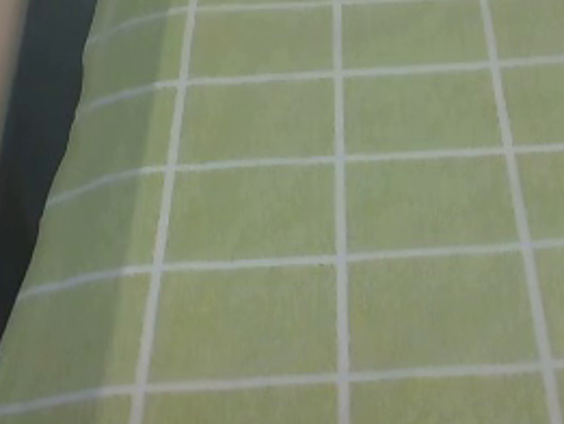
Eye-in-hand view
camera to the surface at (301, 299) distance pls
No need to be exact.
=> It's about 0.36 m away.
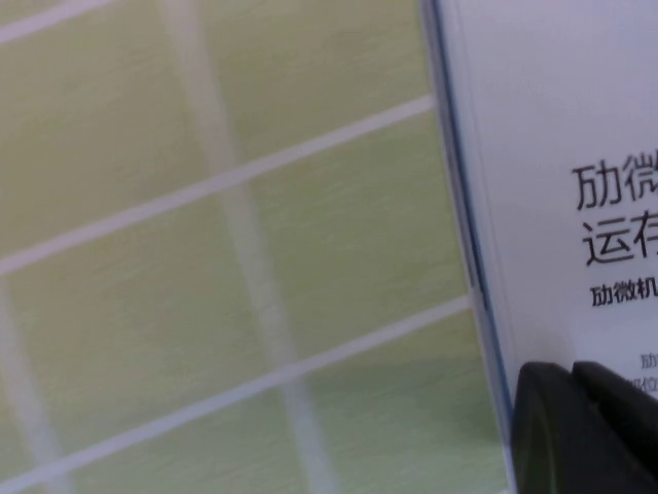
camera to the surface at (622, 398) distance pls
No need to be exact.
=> It's about 0.10 m away.
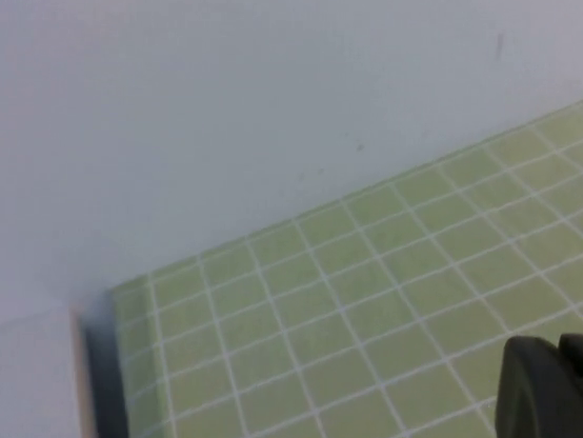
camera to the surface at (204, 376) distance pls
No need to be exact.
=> It's about 0.52 m away.
